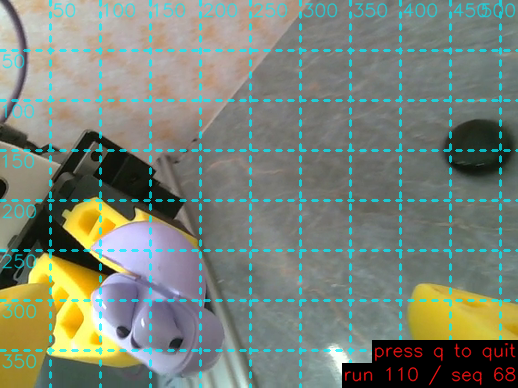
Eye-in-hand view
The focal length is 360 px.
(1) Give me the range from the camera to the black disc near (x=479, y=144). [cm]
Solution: 28.5cm
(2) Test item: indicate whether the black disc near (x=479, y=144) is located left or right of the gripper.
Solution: right
